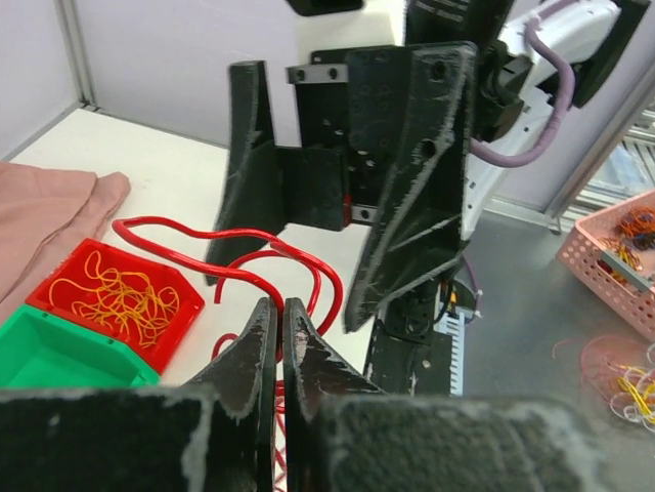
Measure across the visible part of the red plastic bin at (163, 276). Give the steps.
Physical size ≈ 18.1 cm
Opposite edges: (60, 265), (186, 331)
Size in the image = √((186 − 60)² + (331 − 265)²) = 142 px
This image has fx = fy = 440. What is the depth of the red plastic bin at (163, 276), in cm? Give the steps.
Distance from the camera = focal length × physical size / size in the image = 440 × 18.1 / 142 = 56.1 cm
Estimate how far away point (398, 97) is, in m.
0.207
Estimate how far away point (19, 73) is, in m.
0.809
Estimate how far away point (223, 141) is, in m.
0.983
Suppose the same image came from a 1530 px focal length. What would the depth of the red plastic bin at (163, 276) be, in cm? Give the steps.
Distance from the camera = focal length × physical size / size in the image = 1530 × 18.1 / 142 = 195.0 cm
